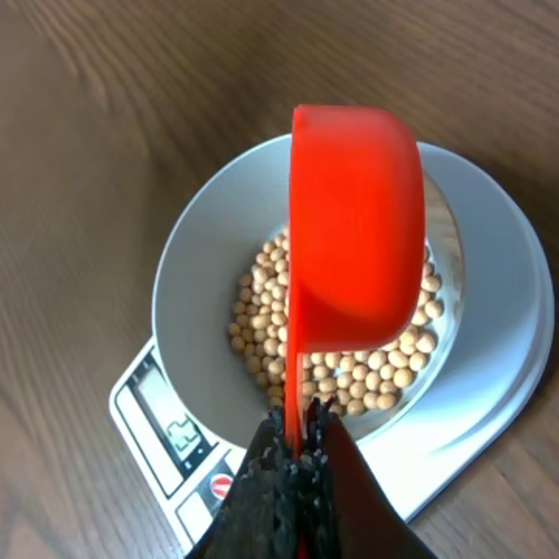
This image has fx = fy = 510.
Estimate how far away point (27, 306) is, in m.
0.367
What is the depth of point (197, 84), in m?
0.356
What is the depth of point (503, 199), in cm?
20.0
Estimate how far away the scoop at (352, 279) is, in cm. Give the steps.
Physical size ≈ 2.6 cm
Edge pixels: (291, 279), (418, 281)
Apparent size = sqrt((418 - 291)^2 + (281 - 279)^2) = 127 px
Distance = focal length * physical size / apparent size = 510 * 2.6 / 127 = 10.4 cm
